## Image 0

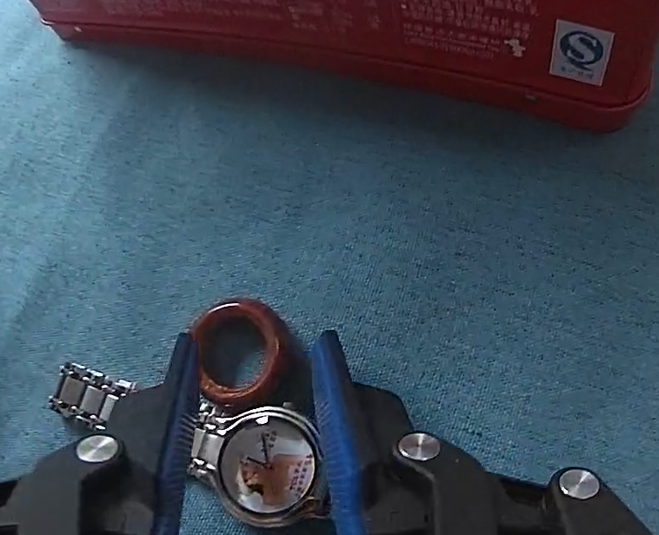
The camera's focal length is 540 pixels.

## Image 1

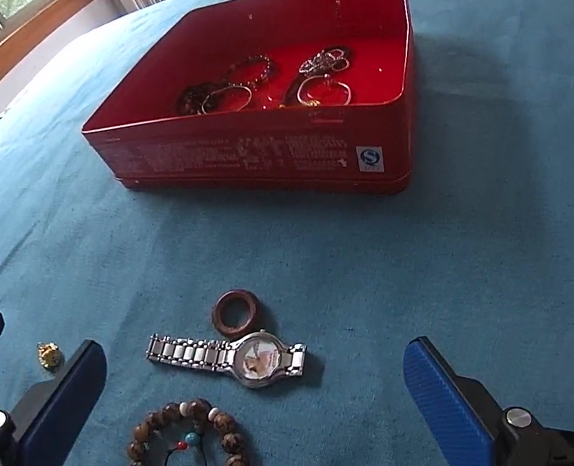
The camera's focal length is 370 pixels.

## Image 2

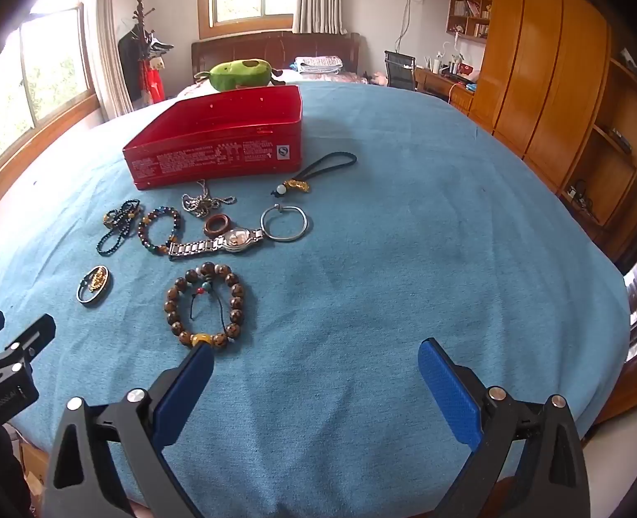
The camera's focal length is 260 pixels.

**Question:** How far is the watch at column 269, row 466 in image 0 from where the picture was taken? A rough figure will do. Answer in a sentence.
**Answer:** Looking through the camera, the watch at column 269, row 466 in image 0 is about 12 cm away.

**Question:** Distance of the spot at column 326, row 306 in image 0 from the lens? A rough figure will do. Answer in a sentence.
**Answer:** The camera is separated from the spot at column 326, row 306 in image 0 by 14 cm.

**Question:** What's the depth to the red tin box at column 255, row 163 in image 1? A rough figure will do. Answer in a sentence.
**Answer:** From where the picture was taken, the red tin box at column 255, row 163 in image 1 is about 23 cm away.

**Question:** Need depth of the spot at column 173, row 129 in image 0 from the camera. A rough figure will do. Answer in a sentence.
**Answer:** From where the picture was taken, the spot at column 173, row 129 in image 0 is about 17 cm away.

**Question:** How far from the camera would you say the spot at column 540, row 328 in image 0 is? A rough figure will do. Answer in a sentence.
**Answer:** By my estimate, the spot at column 540, row 328 in image 0 is 13 cm from the camera.

